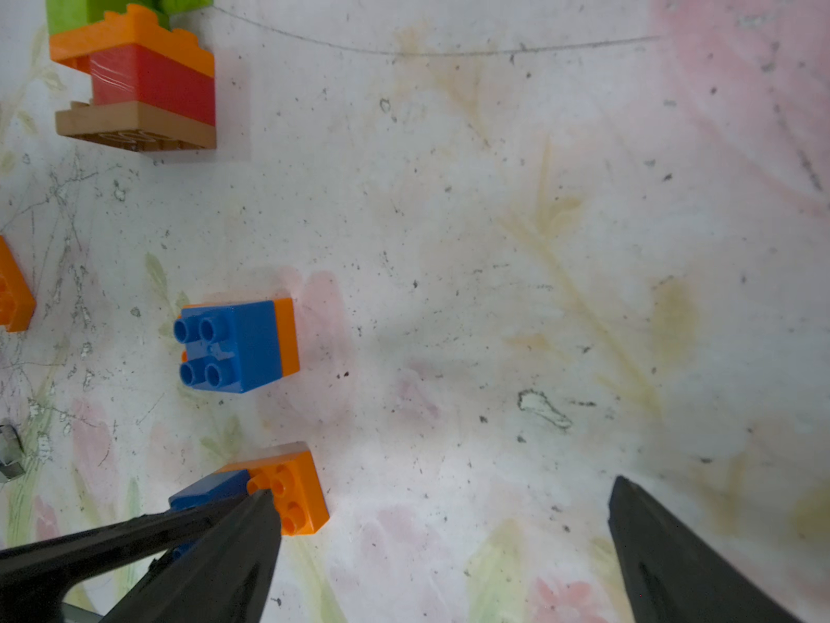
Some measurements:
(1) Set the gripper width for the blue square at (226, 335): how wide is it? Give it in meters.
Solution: 0.036
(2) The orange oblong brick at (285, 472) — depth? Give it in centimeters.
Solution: 15.5
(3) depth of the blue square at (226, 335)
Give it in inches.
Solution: 5.2
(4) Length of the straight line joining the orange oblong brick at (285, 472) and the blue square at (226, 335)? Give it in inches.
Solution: 2.5
